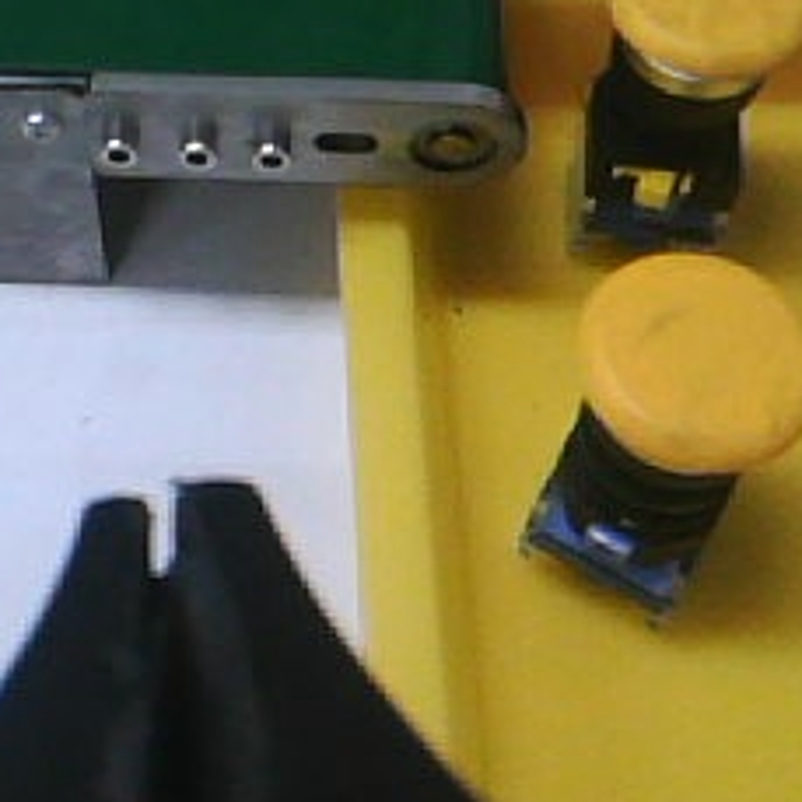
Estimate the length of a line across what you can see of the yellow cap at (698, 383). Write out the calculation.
Actual span ≈ 3.6 cm
Endpoints: (698, 257), (698, 471)
Span in pixels = 471 − 257 = 214 px
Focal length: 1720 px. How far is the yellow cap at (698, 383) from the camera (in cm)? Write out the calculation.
Depth = focal length × actual span / span in pixels = 1720 × 3.6 / 214 = 28.9 cm
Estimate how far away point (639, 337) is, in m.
0.275
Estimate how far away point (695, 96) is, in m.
0.318
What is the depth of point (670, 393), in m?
0.269
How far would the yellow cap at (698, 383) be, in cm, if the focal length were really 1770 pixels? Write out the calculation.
Depth = focal length × actual span / span in pixels = 1770 × 3.6 / 214 = 29.8 cm
